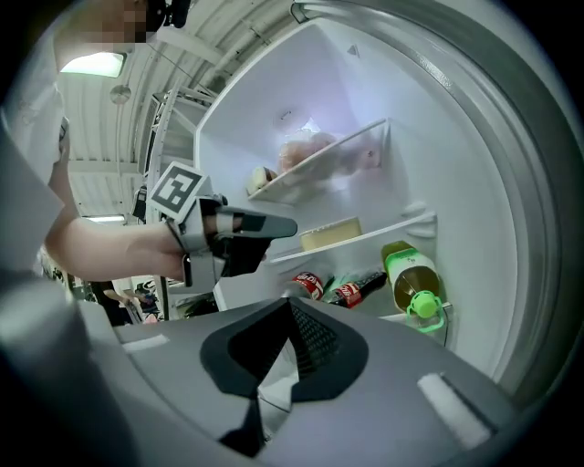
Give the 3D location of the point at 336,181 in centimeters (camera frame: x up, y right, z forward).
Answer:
(18.6, 16.1, 47.7)

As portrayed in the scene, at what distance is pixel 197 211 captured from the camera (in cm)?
13.1

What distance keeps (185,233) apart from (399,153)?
394mm

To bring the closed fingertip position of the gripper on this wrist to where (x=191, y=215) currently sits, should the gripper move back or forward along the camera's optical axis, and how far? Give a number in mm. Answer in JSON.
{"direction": "forward", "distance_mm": 21}

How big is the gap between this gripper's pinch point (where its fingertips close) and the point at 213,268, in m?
0.092

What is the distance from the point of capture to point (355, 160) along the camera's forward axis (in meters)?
0.348

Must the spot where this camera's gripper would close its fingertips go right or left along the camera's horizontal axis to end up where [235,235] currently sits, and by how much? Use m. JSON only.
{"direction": "left", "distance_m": 0.058}

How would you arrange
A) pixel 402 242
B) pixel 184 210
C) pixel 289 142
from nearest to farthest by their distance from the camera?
1. pixel 184 210
2. pixel 289 142
3. pixel 402 242

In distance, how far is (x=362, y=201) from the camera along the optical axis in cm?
47.4

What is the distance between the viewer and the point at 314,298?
0.333m

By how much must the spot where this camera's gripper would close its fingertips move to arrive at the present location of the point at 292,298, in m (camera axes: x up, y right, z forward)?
(-0.003, 0.007, 0.001)

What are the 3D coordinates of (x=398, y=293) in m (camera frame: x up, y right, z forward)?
(-0.106, 0.182, 0.190)

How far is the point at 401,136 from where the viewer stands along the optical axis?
182 mm

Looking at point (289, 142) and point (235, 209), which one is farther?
point (289, 142)

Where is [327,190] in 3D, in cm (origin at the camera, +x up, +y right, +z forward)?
(16.7, 14.0, 53.4)

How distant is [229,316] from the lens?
7.1 centimetres

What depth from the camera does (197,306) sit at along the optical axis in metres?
0.779

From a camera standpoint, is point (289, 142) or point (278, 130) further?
point (278, 130)

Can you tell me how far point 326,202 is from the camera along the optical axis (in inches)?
21.67

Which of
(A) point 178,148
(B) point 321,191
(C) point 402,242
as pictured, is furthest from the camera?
(A) point 178,148

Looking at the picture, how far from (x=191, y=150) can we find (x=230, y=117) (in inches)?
27.46

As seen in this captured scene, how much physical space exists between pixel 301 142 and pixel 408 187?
273mm

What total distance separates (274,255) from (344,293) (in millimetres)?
228

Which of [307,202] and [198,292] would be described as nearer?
[198,292]

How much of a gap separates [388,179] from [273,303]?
0.515 meters

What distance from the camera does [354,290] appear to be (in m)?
0.299

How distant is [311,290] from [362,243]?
26.0 cm
